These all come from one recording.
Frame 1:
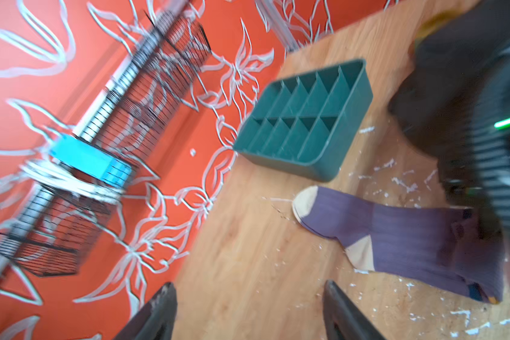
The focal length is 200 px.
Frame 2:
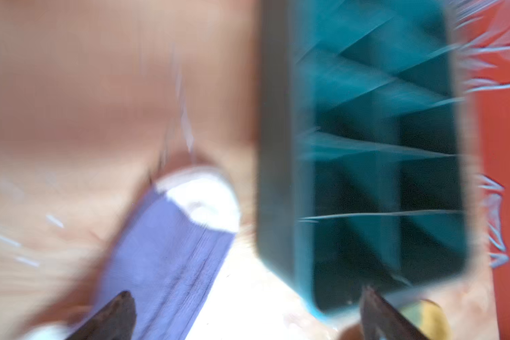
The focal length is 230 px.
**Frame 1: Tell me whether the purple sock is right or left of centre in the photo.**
Right.

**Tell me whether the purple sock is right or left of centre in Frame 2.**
Left.

